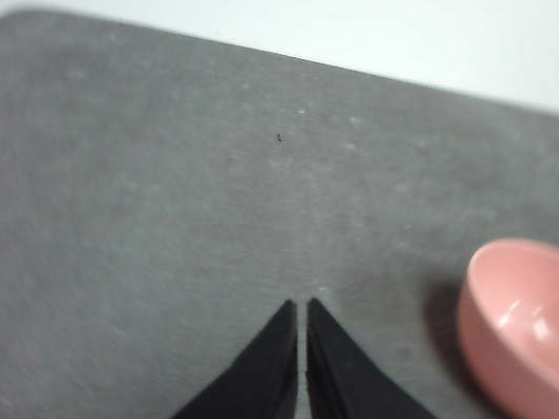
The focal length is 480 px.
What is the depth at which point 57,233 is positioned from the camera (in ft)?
1.004

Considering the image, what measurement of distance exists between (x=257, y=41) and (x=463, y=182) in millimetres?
375

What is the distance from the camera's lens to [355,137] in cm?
51.9

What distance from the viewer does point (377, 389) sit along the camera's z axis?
0.080m

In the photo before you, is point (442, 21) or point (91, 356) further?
point (442, 21)

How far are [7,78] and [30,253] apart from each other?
25.4cm

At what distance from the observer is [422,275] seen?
342 mm

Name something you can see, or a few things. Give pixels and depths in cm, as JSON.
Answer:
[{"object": "red bowl", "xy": [548, 336], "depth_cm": 30.1}]

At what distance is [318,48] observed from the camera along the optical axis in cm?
70.2

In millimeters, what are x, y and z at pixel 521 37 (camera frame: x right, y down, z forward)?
(359, -256, 694)

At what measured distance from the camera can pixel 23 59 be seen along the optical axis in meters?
0.505

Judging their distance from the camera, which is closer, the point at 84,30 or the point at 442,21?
the point at 84,30

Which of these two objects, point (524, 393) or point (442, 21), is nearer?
point (524, 393)

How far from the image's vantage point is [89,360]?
23.9 cm

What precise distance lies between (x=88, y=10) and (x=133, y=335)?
0.571 meters

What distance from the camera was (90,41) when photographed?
0.583 meters

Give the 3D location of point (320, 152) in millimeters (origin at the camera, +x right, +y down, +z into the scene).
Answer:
(41, -57, 472)

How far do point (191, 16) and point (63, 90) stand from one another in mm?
276
